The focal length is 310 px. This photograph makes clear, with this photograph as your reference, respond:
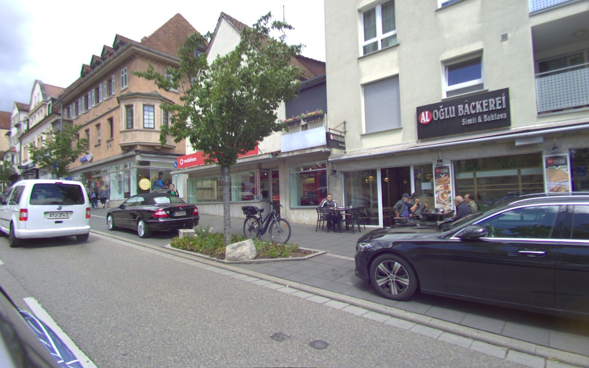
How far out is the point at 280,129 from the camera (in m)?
8.80

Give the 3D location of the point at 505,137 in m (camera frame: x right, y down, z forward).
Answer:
(5.63, -1.15, 7.99)

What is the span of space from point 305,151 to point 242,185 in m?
5.51

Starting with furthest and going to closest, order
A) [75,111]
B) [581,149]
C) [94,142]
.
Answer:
[75,111], [94,142], [581,149]

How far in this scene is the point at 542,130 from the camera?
748 cm

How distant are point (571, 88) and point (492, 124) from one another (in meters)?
1.73

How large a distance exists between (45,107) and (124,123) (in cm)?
2330

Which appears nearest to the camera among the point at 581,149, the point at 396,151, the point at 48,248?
the point at 581,149

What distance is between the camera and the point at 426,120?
9397 millimetres

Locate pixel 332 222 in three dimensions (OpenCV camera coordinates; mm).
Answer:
(1515, 1381, 10926)

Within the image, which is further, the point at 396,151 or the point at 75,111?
the point at 75,111

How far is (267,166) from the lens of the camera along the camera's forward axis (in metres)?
14.2

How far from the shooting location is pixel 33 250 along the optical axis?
25.3ft

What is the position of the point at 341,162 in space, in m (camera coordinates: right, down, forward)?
(1.91, -0.76, 11.40)

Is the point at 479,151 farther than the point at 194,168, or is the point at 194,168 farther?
the point at 194,168

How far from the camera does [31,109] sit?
39436mm

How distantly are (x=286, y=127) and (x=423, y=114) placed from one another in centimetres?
434

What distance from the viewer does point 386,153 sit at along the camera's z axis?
1006 centimetres

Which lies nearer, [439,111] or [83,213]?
[83,213]

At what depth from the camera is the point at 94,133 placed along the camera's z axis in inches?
978

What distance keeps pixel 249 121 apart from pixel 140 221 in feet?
15.8

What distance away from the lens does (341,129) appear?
11477 millimetres

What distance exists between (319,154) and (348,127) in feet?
5.46
